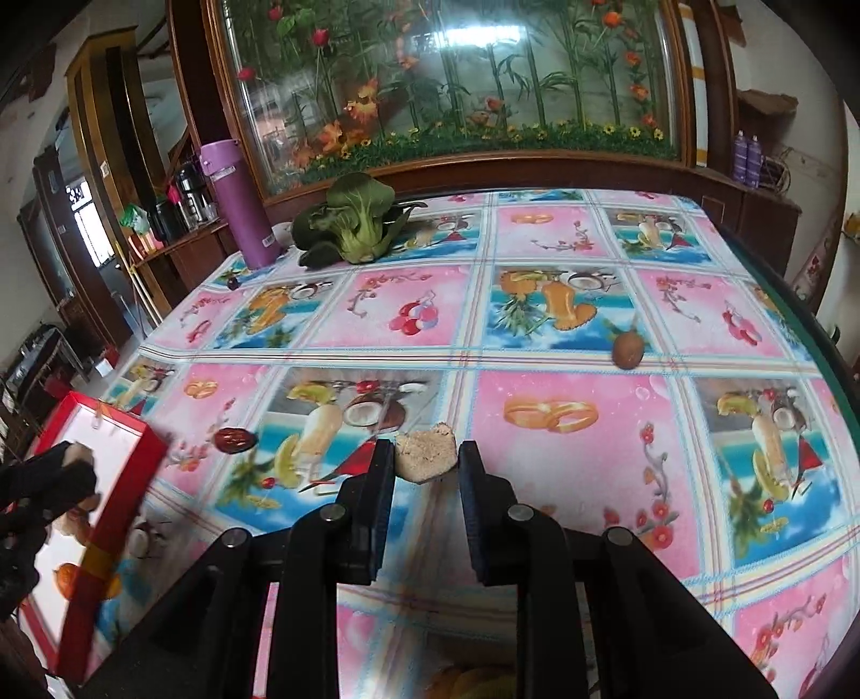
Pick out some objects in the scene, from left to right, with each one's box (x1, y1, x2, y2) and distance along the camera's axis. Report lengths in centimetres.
1. coffee maker: [175, 161, 217, 230], 129.4 cm
2. purple thermos bottle: [199, 140, 282, 269], 38.8 cm
3. dried red date: [212, 427, 258, 454], 18.6 cm

